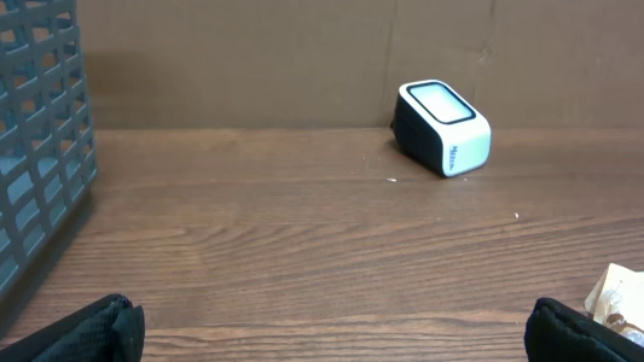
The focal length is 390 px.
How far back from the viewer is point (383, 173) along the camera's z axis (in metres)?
0.501

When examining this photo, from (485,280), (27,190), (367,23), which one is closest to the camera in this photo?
(27,190)

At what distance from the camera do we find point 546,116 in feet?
2.114

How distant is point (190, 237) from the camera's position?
38.0cm

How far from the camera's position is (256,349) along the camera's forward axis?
10.87 inches

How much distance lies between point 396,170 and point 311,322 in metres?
0.262

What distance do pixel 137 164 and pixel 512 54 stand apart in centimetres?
55.9

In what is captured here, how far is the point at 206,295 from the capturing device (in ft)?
1.041

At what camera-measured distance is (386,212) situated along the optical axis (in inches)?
16.70

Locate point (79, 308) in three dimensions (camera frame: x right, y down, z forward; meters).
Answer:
(-0.187, 0.098, 0.301)

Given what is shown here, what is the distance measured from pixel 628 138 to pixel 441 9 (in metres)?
0.377

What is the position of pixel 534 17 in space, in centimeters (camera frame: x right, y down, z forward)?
(30.9, -23.8, 56.3)

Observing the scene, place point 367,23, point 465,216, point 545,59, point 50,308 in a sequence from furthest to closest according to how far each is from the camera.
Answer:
point 545,59, point 367,23, point 465,216, point 50,308

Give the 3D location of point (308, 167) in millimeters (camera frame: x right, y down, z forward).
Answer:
(-17, -18, 508)

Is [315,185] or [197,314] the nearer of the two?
[197,314]

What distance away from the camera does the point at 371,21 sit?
1.812 ft

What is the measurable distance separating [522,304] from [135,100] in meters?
0.562

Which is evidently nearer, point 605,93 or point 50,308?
point 50,308

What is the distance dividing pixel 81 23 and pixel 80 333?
586 mm

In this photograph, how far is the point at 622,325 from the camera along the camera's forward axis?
0.823 feet

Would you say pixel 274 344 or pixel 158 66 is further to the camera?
pixel 158 66

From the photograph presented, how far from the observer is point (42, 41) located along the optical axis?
0.283 metres

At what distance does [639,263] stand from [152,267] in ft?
1.468
